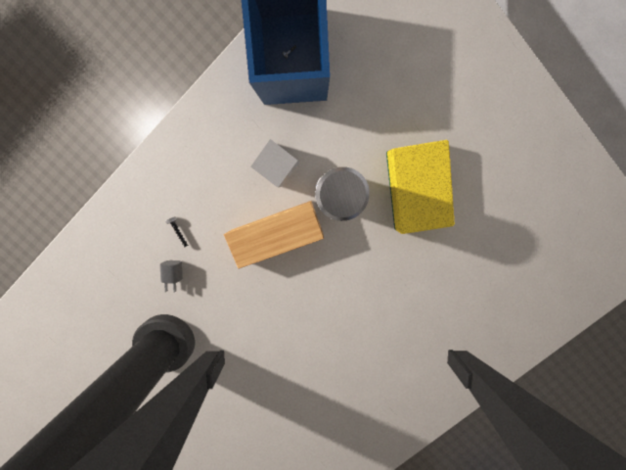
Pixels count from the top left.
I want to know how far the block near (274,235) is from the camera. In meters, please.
~0.382 m
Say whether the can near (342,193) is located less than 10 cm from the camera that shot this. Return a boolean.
false
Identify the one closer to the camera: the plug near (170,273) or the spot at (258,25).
the spot at (258,25)
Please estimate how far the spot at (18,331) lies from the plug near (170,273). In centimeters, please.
~28.9 cm
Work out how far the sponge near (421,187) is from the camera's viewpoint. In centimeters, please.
~37.7 cm
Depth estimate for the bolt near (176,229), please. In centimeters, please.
~41.4 cm
